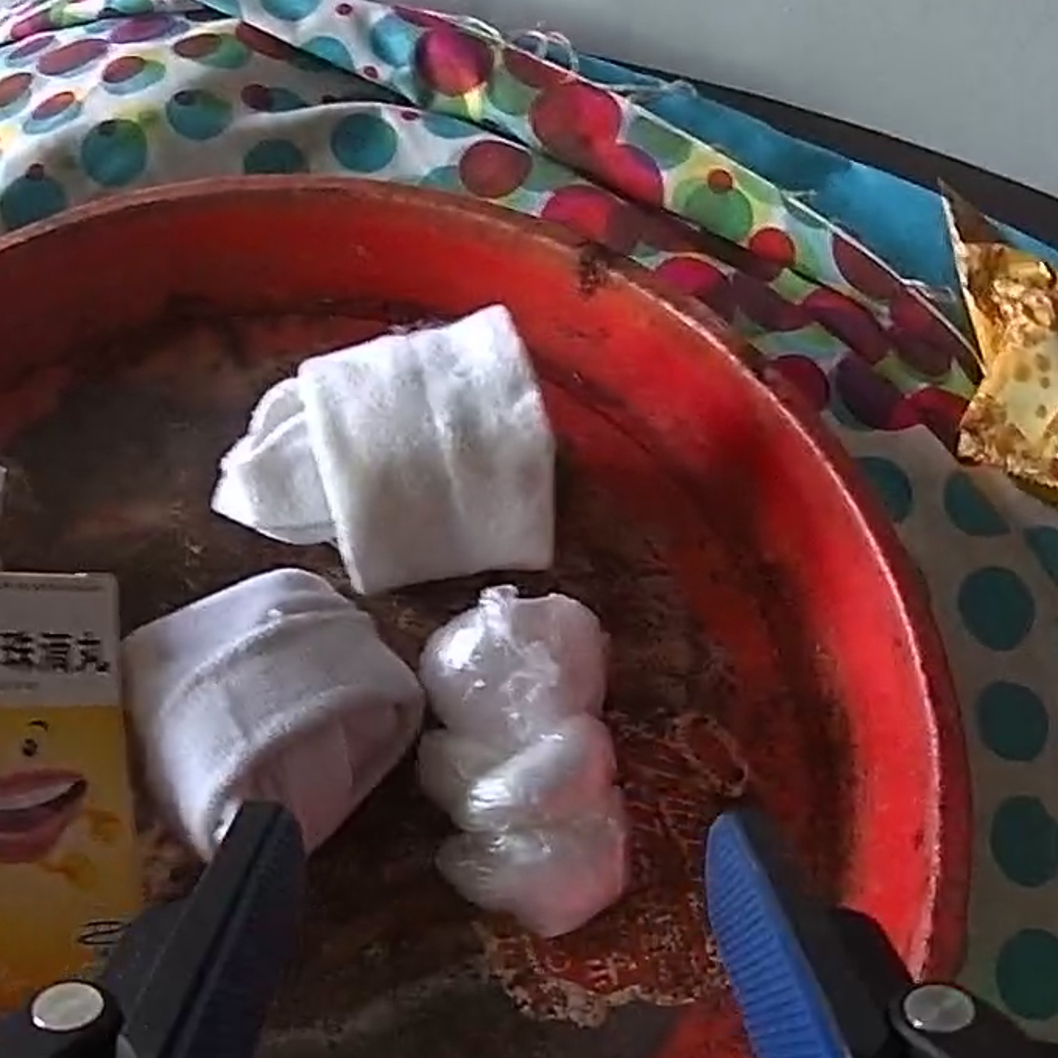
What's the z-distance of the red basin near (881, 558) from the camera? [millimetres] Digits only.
210
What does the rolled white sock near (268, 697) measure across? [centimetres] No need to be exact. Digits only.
6
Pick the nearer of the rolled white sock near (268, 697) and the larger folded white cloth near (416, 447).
rolled white sock
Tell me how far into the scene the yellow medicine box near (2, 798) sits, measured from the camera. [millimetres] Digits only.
158
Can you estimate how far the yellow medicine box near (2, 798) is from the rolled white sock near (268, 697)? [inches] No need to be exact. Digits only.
2
